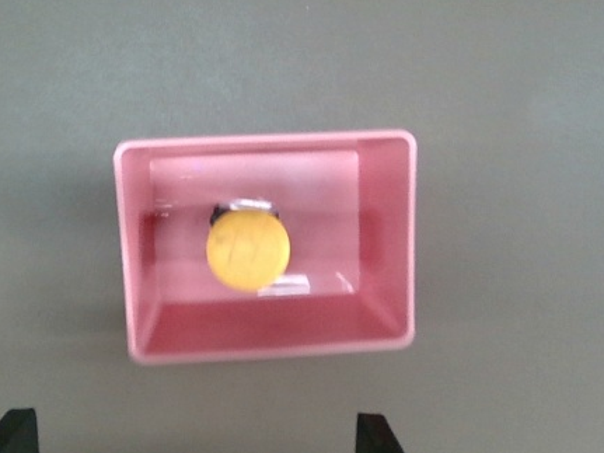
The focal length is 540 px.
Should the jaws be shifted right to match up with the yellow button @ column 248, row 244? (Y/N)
Y
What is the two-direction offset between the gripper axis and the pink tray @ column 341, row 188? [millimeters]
Move the gripper 75 mm to the right and 65 mm up.
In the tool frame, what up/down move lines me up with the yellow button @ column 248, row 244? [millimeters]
Shift 43 mm up.
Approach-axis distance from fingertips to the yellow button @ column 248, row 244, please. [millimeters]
Close to 90 mm.
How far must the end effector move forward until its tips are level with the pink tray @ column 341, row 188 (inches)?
That'd be 7 in.
